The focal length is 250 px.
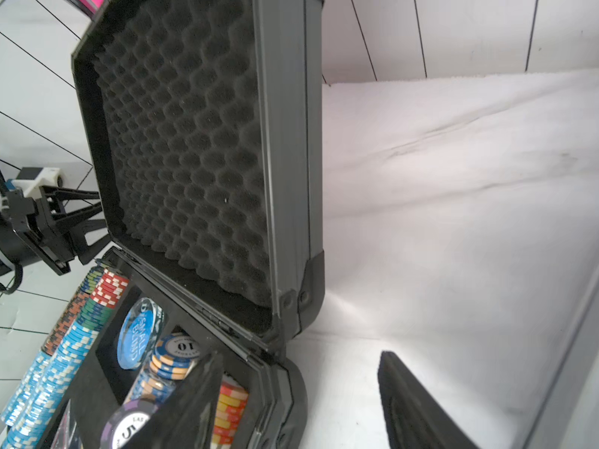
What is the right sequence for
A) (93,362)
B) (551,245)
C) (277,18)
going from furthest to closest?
1. (93,362)
2. (551,245)
3. (277,18)

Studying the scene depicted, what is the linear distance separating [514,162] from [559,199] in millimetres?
33

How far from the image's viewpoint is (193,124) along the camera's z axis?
6.98 inches

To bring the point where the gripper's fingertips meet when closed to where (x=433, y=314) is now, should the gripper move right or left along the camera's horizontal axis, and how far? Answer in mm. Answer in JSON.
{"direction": "right", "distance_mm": 81}

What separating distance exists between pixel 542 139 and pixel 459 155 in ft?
0.150

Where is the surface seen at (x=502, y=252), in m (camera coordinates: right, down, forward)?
(0.119, 0.015, 0.148)

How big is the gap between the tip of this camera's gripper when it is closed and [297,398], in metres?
0.069

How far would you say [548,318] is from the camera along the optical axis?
12.6cm

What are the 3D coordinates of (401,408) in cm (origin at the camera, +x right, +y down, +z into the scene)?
(3.2, 5.3, 7.7)

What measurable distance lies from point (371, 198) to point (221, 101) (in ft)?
0.437

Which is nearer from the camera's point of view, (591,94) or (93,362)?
(591,94)

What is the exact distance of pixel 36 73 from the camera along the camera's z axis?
0.338 meters

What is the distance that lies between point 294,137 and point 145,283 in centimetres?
21.6

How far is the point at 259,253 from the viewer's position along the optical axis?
0.155 meters

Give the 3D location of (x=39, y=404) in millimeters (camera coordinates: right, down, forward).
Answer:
(-242, 157, 231)

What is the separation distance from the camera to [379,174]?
0.218m

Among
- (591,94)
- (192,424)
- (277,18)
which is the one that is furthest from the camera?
(591,94)

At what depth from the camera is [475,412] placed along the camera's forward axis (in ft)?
0.408

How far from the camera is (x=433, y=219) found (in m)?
0.177

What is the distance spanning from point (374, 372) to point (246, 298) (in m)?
0.091

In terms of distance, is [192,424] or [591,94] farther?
[591,94]

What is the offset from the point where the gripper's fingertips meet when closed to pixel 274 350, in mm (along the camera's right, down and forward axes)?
(-14, 13, 41)

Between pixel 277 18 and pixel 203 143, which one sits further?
pixel 203 143

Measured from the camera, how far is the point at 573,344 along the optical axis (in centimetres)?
11.9

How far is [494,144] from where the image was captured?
0.179 metres

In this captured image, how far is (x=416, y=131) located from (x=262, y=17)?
0.173m

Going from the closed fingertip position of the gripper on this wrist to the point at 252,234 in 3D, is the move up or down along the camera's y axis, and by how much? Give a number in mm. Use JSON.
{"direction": "up", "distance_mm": 45}
